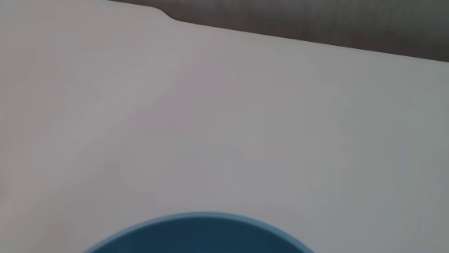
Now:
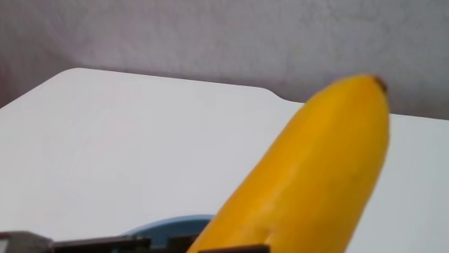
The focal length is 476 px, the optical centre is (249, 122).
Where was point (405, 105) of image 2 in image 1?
[291, 30]
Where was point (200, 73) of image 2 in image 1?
out of view
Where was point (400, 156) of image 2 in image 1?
[276, 74]
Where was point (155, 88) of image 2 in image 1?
[39, 3]
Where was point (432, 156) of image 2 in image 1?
[305, 75]
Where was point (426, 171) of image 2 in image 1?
[297, 87]
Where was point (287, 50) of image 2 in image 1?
out of view
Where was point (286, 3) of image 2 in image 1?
out of view
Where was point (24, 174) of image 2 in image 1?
out of view
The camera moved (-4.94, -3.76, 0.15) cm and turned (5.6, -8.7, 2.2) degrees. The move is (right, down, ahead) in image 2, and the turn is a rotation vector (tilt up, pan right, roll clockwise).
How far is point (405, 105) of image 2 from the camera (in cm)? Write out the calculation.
Match in image 1: (291, 30)
Lens distortion: small
Corrected for the turn = (291, 30) rotated by (-5.6, 8.7, -2.2) degrees = (362, 73)
Shift in x = 362 - 405 = -43 px
Pixels from centre = 362 - 249 = 113 px
Depth = (focal length × move right - pixels from centre × move ahead) / shift = (476 × (-4.94) - 113 × 0.15) / (-43) = (-2351.44 - 16.95) / (-43) = -2368.39 / (-43) = 55.1 cm
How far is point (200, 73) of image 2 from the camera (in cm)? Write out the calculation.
Match in image 1: out of view, so can't triangulate
Depth ≈ 71.2 cm
